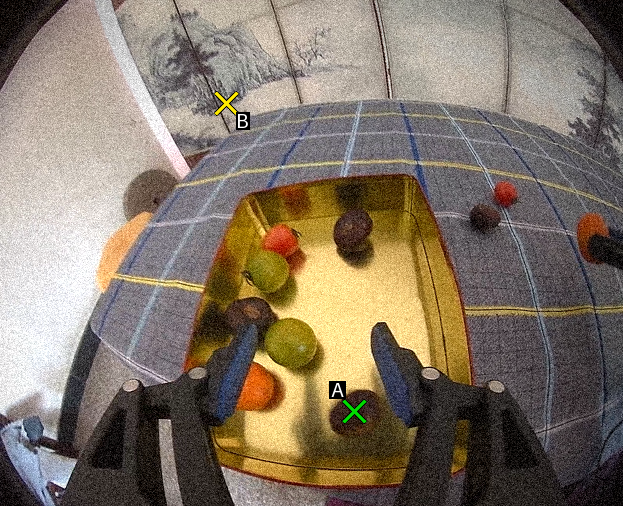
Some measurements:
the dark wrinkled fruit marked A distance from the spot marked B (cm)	152.0
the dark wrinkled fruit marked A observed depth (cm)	14.2
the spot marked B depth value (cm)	111.0
